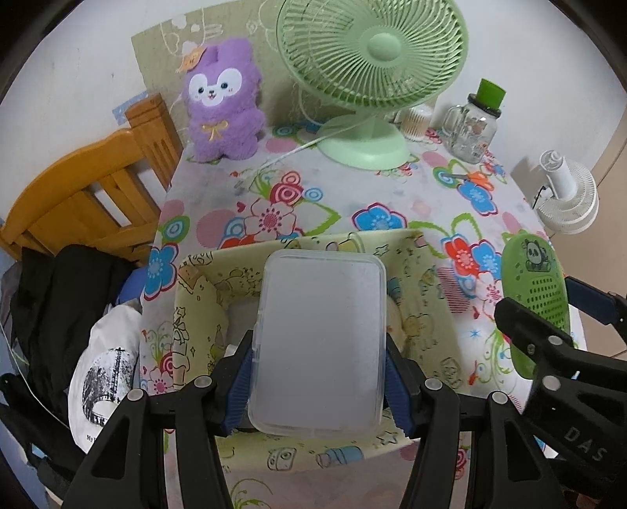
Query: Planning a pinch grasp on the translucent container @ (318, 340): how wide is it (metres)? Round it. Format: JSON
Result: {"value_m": 0.06}
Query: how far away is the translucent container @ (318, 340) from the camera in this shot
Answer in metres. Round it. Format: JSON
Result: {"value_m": 0.10}
